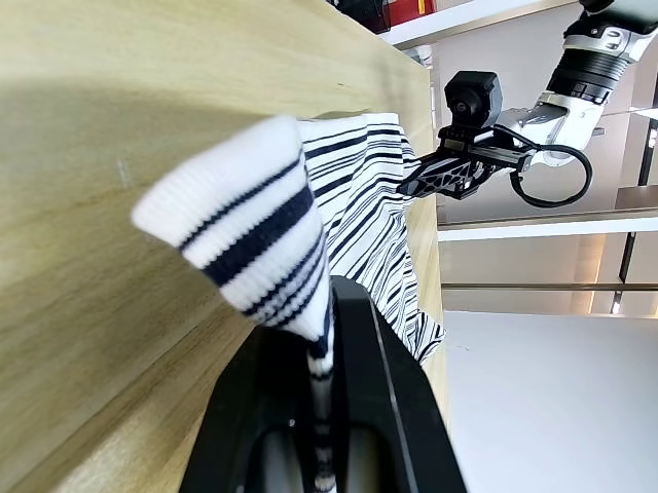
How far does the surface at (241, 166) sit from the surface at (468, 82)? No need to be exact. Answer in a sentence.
The direct distance between the surface at (468, 82) and the surface at (241, 166) works out to 29 centimetres.
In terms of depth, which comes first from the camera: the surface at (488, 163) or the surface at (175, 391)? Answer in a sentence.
Comparing the surface at (488, 163) with the surface at (175, 391), the nearer to the camera is the surface at (175, 391).
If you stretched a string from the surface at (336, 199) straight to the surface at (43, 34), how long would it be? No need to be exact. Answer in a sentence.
The estimated distance from the surface at (43, 34) to the surface at (336, 199) is 14 centimetres.
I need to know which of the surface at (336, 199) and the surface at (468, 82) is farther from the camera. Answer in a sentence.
Between the surface at (468, 82) and the surface at (336, 199), the one that lies farther from the camera is the surface at (468, 82).
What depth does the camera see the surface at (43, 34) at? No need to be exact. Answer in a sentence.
The z-distance from the camera to the surface at (43, 34) is 6 centimetres.
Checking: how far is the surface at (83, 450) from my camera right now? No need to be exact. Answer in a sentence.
The distance from the camera to the surface at (83, 450) is 6 centimetres.
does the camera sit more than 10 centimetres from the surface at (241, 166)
No.
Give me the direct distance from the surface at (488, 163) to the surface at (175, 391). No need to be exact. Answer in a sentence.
From the surface at (488, 163) to the surface at (175, 391) it is 32 centimetres.
